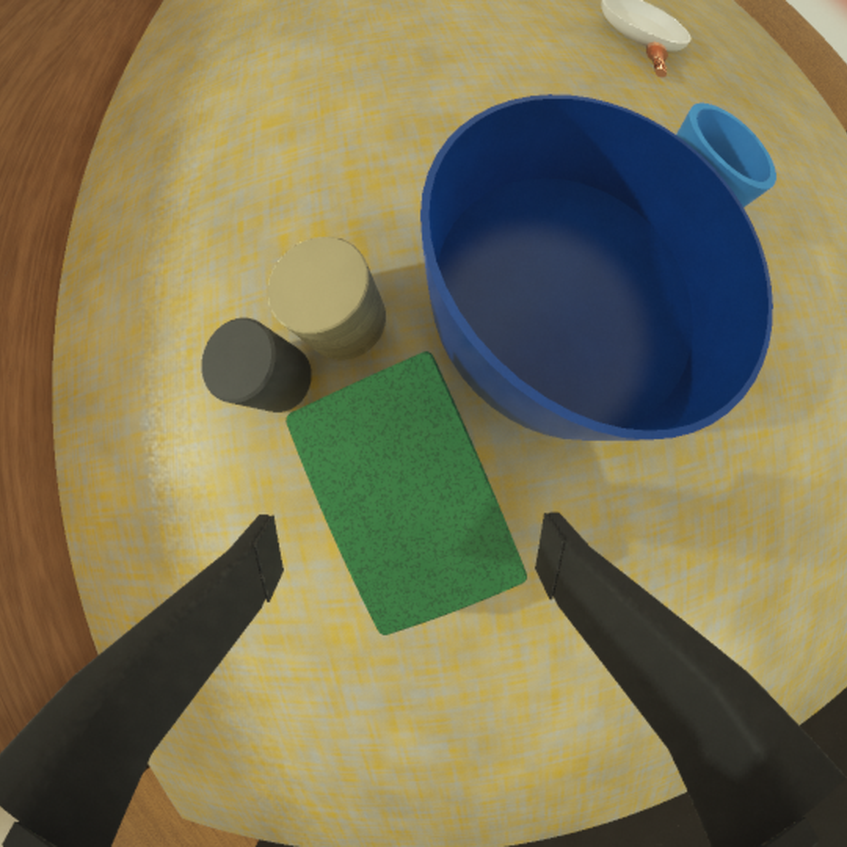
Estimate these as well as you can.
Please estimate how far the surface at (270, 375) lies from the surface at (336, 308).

36 mm

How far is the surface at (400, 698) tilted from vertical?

90°

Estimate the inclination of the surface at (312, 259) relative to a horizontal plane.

0°

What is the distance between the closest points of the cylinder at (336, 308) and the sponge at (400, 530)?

19 mm

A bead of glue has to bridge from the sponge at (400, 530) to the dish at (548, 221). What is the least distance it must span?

8 mm

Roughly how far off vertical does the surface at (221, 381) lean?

90°

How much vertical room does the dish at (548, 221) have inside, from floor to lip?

61 mm

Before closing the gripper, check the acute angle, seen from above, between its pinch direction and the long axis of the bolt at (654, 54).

73°

